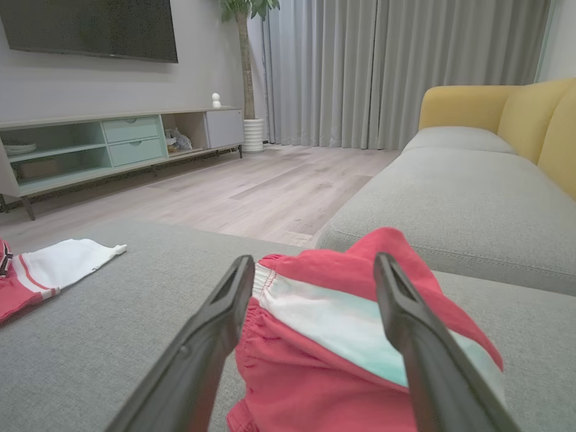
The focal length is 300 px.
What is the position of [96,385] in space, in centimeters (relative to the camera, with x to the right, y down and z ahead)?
(-14.6, 12.9, 22.2)

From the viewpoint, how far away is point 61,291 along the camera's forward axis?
0.349 m

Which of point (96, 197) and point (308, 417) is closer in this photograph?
point (308, 417)

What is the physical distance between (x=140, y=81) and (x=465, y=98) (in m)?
2.601

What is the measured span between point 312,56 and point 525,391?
3.936 meters

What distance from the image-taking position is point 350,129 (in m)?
3.617

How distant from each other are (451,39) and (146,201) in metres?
3.155

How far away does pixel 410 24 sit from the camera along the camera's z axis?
303.0 cm

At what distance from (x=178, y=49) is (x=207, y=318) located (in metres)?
3.217

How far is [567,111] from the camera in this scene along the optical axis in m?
0.995

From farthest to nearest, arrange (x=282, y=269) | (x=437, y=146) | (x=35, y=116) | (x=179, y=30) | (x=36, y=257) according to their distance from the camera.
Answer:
1. (x=179, y=30)
2. (x=35, y=116)
3. (x=437, y=146)
4. (x=36, y=257)
5. (x=282, y=269)

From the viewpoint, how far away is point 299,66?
12.093ft

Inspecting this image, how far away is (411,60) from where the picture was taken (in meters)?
3.120

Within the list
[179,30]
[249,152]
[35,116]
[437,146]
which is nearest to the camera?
[437,146]

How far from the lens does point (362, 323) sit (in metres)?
0.142

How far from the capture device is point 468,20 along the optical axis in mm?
2791

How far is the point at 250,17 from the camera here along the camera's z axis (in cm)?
320.9

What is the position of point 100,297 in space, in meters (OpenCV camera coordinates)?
(-0.205, 0.090, 0.330)

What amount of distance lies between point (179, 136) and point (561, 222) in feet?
8.876

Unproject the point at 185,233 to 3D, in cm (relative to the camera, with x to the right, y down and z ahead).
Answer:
(-17.1, 3.0, 50.7)

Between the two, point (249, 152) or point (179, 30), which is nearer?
point (179, 30)

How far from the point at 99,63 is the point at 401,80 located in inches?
108.79

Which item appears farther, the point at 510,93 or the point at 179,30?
the point at 179,30
